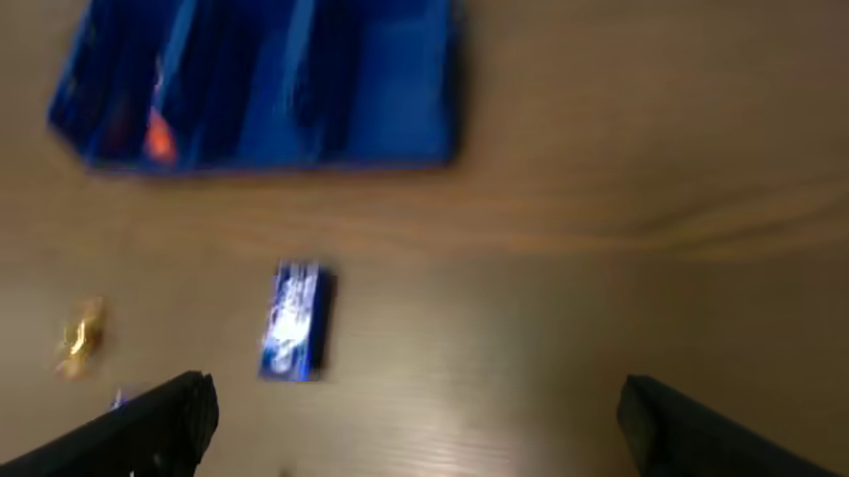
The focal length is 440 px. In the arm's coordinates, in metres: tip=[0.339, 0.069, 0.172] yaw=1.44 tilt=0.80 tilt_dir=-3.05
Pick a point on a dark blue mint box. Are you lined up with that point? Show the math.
Dark blue mint box: at (296, 331)
Spot straight below the gripper: (485, 371)
Gap right in the picture ~ -0.120 m
Gap up in the picture ~ 0.021 m
Picture right, in the arm's axes = (cos(yaw), sin(yaw)) = (cos(1.44), sin(1.44)) = (0.130, 0.991)
Picture up, in the arm's axes = (-sin(yaw), cos(yaw)) = (-0.991, 0.130)
Move = gap right * picture right + gap up * picture up = -0.120 * (0.130, 0.991) + 0.021 * (-0.991, 0.130) = (-0.036, -0.116) m
Goal = tip + move = (0.339, 0.069) + (-0.036, -0.116) = (0.303, -0.047) m
Length of the move = sqrt((-0.036)**2 + (-0.116)**2) = 0.121 m
Lined up (within 0.02 m)? 0.121 >= 0.02, so no
